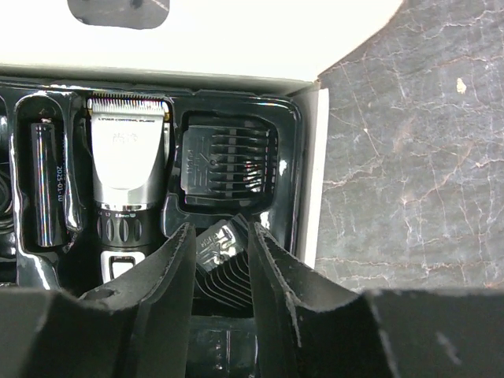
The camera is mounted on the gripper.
If the photo is flipped horizontally, on which side of the clipper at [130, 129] would the black cylinder at [46, 137] appear: left or right?
A: right B: left
Answer: A
Suppose a toy car drives from the black cylinder at [46, 137] straight to the photo's right side. Does it have to cross the middle of the photo?
A: yes B: no
Answer: A
